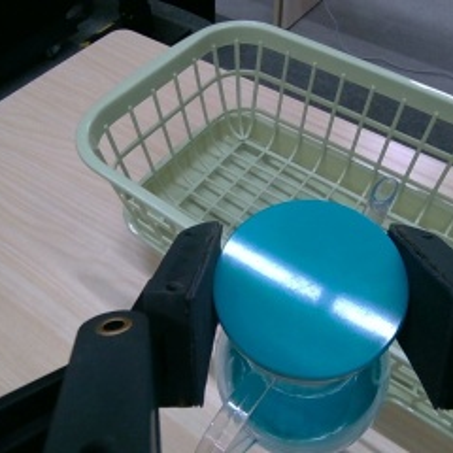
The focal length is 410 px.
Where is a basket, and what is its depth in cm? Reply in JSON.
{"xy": [255, 121], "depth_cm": 46.1}
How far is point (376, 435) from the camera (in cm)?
33.0
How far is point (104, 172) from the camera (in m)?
0.278
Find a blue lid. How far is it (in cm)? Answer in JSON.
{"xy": [312, 282], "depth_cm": 8.0}
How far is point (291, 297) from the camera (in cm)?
7.9
